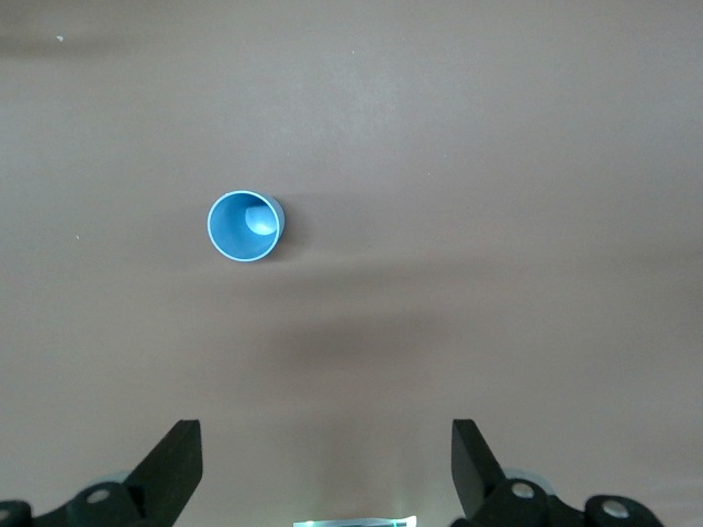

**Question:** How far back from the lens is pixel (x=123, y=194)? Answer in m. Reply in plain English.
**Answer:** It's roughly 0.568 m from the lens.

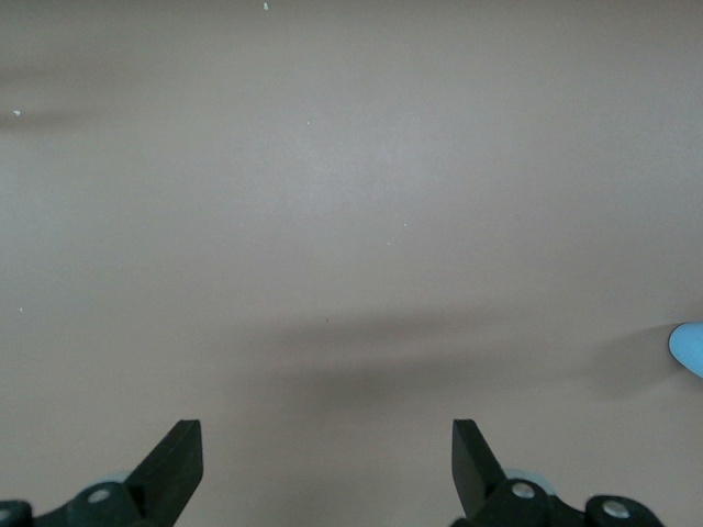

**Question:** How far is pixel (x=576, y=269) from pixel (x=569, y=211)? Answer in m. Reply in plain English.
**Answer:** They're about 0.075 m apart.

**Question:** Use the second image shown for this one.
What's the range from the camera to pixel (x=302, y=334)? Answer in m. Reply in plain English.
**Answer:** The depth is 0.553 m.

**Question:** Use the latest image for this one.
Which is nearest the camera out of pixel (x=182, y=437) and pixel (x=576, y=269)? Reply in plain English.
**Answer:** It's pixel (x=182, y=437).

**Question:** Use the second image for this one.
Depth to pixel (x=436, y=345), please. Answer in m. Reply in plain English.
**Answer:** I'd say 0.553 m.

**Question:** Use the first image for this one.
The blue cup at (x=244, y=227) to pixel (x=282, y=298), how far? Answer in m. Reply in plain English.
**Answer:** Looks like 0.113 m.

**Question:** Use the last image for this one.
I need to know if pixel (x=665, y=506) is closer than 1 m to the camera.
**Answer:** Yes.

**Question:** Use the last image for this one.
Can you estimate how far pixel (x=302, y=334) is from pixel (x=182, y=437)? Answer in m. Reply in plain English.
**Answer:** Roughly 0.418 m.

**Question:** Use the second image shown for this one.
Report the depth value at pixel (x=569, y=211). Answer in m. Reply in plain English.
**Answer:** It's 0.533 m away.

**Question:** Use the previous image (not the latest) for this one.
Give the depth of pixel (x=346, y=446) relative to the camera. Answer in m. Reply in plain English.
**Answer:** I'd say 0.658 m.

